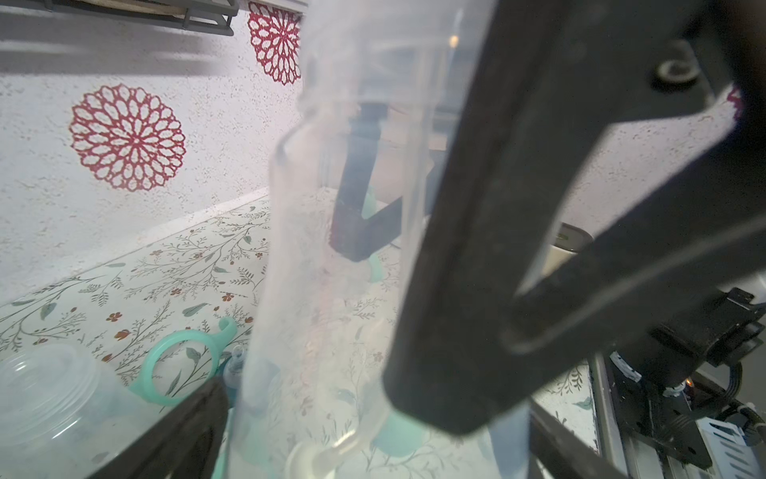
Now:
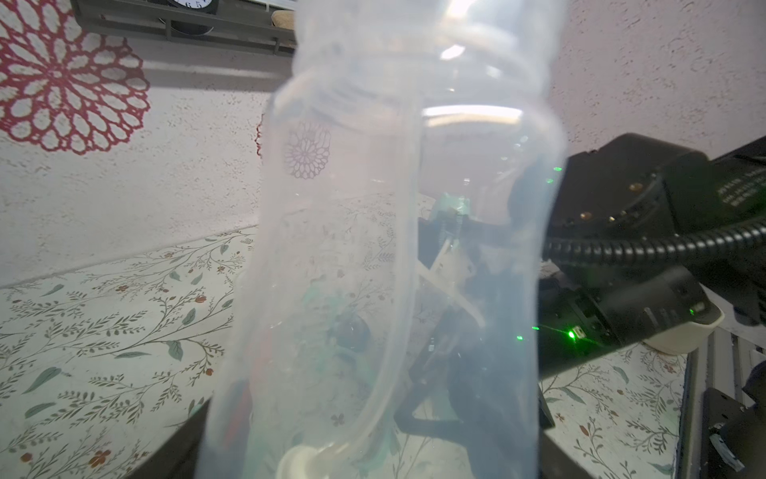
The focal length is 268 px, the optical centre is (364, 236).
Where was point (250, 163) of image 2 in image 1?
[60, 185]
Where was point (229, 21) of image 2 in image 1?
out of view
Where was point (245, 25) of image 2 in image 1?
out of view
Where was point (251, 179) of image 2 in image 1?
[69, 207]
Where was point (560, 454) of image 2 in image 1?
on the gripper
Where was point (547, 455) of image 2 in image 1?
on the gripper
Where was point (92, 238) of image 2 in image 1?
out of view
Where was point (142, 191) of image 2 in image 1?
out of view
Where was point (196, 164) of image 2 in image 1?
out of view
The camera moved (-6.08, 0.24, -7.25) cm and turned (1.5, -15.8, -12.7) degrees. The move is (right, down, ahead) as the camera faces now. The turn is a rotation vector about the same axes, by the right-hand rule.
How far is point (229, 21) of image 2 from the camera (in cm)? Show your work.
Same point in image 1: out of view, so can't triangulate
Depth ≈ 40.6 cm
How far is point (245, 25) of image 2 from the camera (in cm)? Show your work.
Same point in image 1: out of view, so can't triangulate
Depth ≈ 42.3 cm
